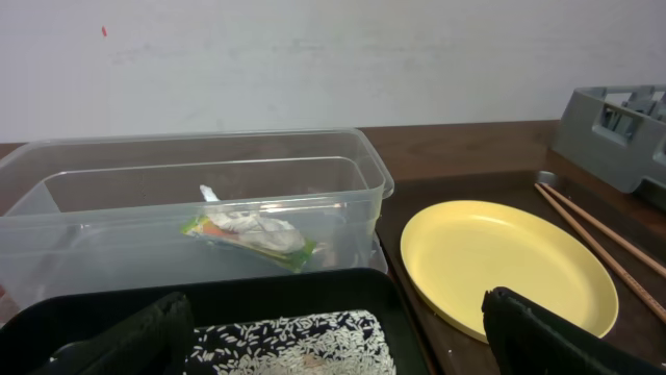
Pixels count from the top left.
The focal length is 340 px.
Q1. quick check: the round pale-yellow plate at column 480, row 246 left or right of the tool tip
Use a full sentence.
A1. In this image, the round pale-yellow plate at column 480, row 246 sits on the gripper's right.

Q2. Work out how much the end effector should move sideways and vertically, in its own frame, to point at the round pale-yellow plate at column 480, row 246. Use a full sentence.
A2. To center the round pale-yellow plate at column 480, row 246 on the tool axis, the gripper moves 15.1 centimeters right and 13.7 centimeters down.

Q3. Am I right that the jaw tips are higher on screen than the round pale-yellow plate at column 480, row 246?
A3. No.

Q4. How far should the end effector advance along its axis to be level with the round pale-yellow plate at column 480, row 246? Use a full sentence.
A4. The gripper's remaining advance to be level with the round pale-yellow plate at column 480, row 246 is 21.9 centimeters.

